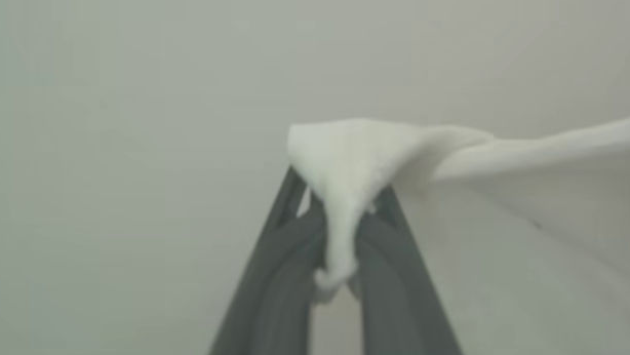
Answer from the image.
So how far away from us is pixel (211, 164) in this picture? 391 millimetres
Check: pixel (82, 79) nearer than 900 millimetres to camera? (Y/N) Y
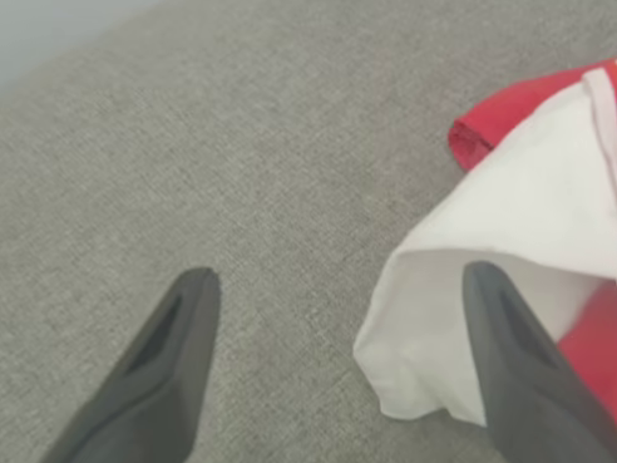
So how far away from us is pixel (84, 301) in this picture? 226 millimetres
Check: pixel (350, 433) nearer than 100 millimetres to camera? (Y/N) N
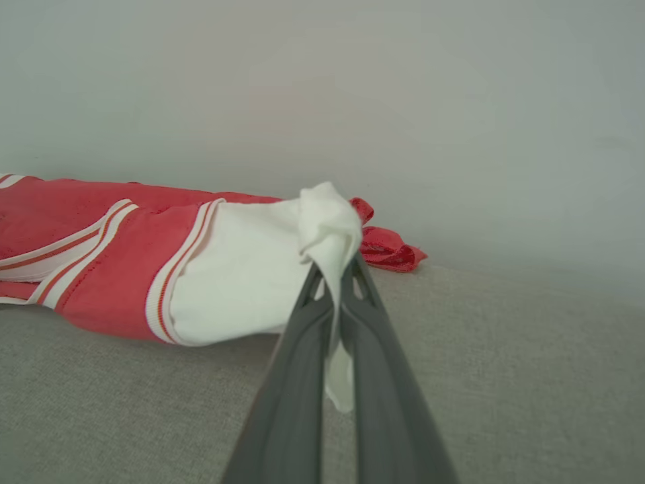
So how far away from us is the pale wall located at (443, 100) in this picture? 322 millimetres
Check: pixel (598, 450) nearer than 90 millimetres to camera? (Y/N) N
